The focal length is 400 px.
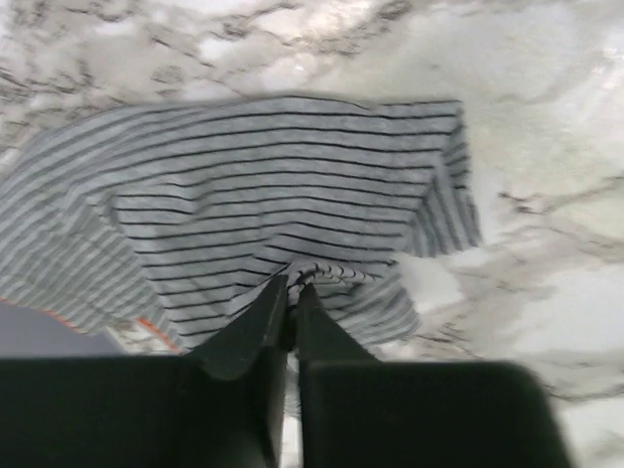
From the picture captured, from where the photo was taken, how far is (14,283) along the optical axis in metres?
0.208

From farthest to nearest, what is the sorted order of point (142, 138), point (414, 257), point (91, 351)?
point (91, 351) → point (414, 257) → point (142, 138)

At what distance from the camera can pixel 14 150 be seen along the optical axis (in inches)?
8.00

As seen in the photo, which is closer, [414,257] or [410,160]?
[410,160]

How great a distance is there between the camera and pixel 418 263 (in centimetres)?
18.7

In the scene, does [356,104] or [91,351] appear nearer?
[356,104]

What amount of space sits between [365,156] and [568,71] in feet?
0.247

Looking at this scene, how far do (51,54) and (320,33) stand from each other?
12.1 centimetres

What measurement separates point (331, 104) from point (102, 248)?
0.447ft

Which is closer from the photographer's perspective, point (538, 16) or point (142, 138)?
point (538, 16)

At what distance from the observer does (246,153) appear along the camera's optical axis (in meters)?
0.158

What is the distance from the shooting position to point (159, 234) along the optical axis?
164 millimetres

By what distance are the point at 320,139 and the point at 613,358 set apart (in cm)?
17.9

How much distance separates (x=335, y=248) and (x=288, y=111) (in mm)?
59

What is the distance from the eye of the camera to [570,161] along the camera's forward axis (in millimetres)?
152

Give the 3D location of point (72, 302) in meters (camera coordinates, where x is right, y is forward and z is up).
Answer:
(-0.142, 0.230, -0.040)

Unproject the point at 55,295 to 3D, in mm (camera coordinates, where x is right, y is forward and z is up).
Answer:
(-146, 222, -35)

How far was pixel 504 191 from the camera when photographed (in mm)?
163

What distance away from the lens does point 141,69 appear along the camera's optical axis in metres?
0.168

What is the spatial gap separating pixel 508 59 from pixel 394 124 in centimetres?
4.5

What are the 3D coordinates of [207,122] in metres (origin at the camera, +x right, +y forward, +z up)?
(-0.042, 0.157, 0.044)

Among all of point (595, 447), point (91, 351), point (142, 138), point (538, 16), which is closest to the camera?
point (538, 16)

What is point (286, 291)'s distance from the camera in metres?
0.122
